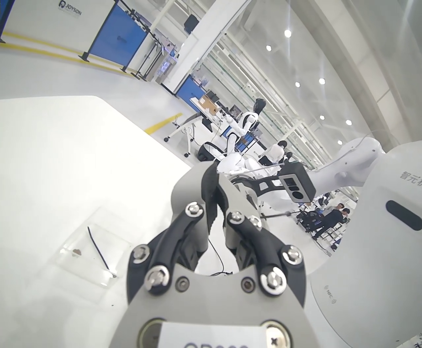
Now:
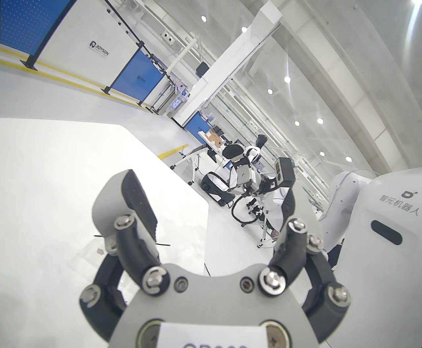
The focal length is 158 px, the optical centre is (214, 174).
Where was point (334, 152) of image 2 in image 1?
[334, 115]
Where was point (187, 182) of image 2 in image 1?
[183, 154]
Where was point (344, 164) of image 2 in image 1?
[343, 128]
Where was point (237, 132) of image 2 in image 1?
[233, 97]
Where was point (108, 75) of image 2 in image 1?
[85, 39]
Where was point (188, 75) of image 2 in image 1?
[175, 32]
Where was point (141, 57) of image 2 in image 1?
[119, 14]
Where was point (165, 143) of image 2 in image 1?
[157, 114]
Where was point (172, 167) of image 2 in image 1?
[165, 139]
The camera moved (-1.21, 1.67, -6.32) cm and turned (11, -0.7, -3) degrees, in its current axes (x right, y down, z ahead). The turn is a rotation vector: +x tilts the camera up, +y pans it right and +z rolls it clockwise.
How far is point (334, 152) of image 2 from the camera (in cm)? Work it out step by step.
Same point in image 1: (334, 115)
Lens distortion: too large to triangulate
Depth ~ 498.3 cm
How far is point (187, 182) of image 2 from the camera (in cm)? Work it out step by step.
Same point in image 1: (183, 154)
Lens distortion: small
Without the rotation = (183, 154) rotated by (-11, 0.7, 3) degrees = (185, 183)
Shift in x = 185 - 187 = -2 px, too small to triangulate
Depth ~ 265.2 cm
